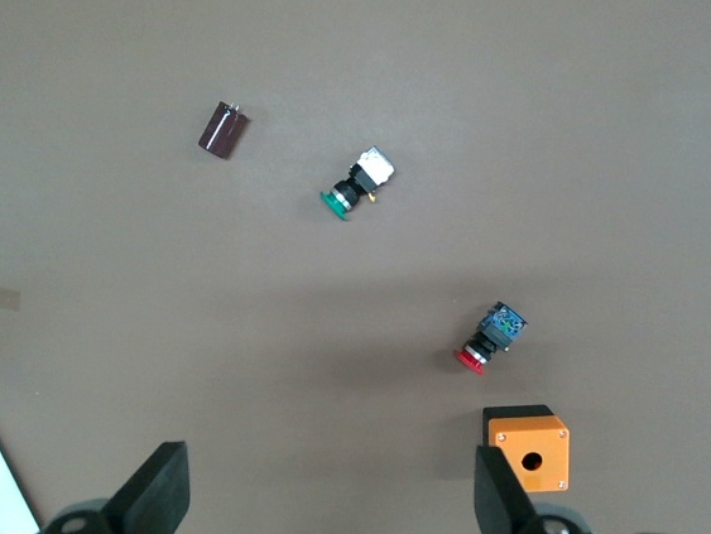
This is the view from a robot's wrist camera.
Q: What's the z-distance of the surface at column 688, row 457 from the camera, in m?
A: 0.558 m
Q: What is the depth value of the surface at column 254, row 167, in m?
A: 0.534 m
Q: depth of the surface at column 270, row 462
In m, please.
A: 0.579 m
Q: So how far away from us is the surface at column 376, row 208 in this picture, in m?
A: 0.535 m
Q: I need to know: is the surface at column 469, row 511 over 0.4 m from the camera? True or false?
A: True
